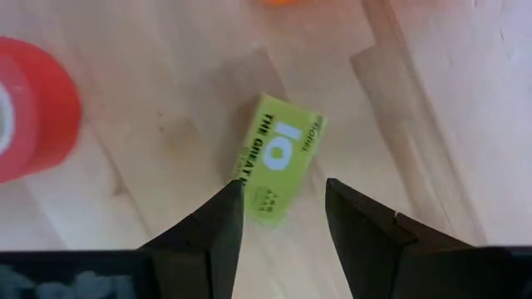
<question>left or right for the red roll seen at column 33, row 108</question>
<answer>left</answer>
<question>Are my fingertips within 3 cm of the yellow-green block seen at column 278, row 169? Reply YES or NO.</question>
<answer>YES</answer>
